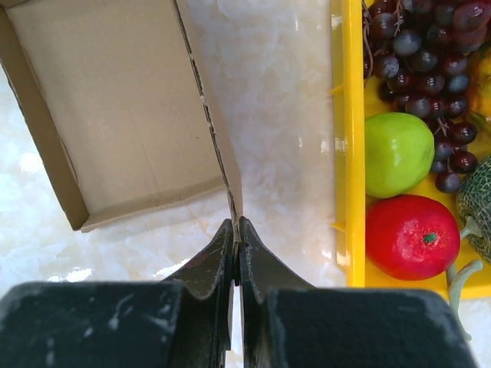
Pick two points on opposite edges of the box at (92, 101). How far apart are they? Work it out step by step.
Real span: about 14.0 cm
Endpoints: (26, 121), (191, 72)
Span in the image = sqrt((191 - 26)^2 + (121 - 72)^2) = 172 px
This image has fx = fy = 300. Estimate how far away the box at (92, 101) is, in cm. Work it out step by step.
Distance from the camera = focal length * real span / span in the image = 300 * 14.0 / 172 = 24.4 cm
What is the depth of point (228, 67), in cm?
27.6
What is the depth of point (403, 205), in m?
0.247
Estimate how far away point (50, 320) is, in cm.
3.1
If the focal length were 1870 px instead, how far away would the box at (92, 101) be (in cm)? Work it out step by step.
Distance from the camera = focal length * real span / span in the image = 1870 * 14.0 / 172 = 152.2 cm
